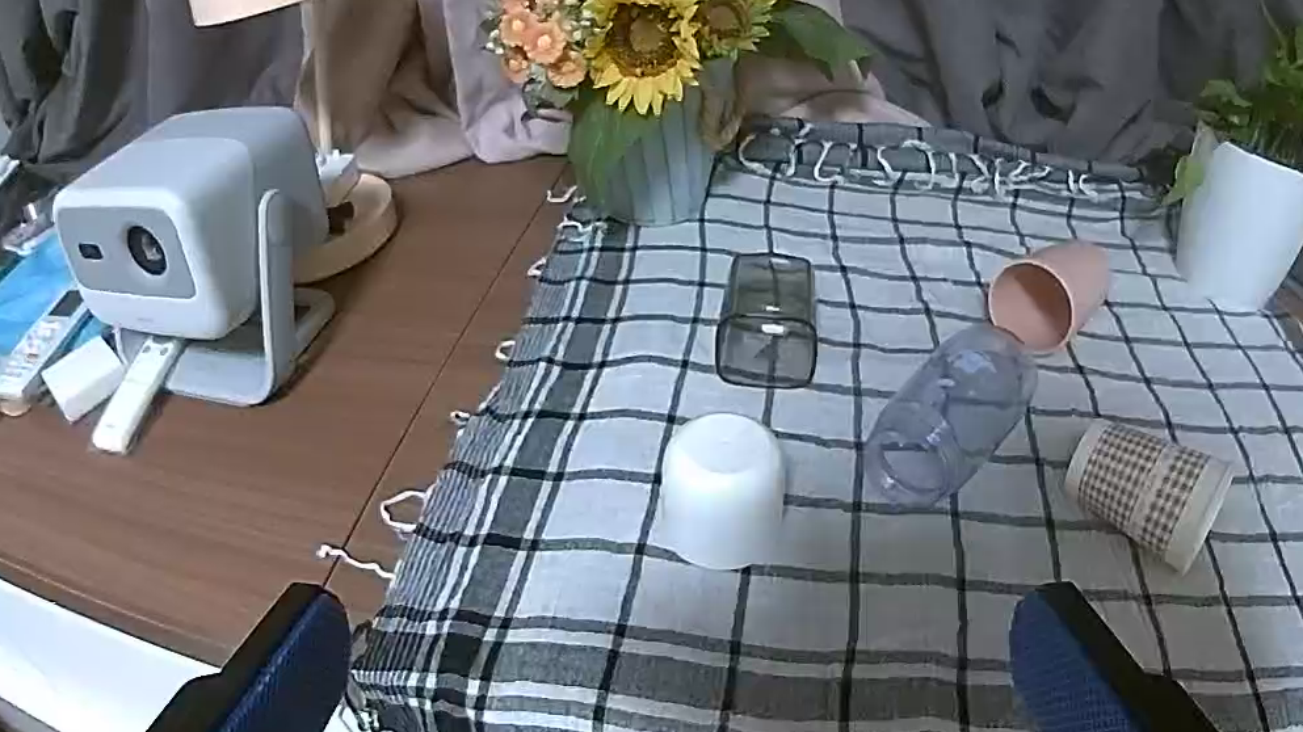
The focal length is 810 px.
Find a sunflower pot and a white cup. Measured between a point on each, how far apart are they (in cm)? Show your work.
Sunflower pot: pixel (656, 183), depth ≈ 69.0 cm
White cup: pixel (722, 474), depth ≈ 39.8 cm
Gap in the image plane ≈ 21.5 cm
Depth gap = 69.0 − 39.8 = 29.2 cm
Straight-line distance = √(gap in the image plane² + depth gap²) = √(21.5² + 29.2²) = 36.3 cm
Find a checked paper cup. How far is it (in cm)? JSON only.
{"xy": [1159, 491], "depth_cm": 38.9}
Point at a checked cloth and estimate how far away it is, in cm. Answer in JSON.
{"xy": [554, 674], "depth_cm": 37.2}
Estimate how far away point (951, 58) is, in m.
0.720
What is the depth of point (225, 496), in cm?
46.5
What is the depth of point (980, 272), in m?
0.660
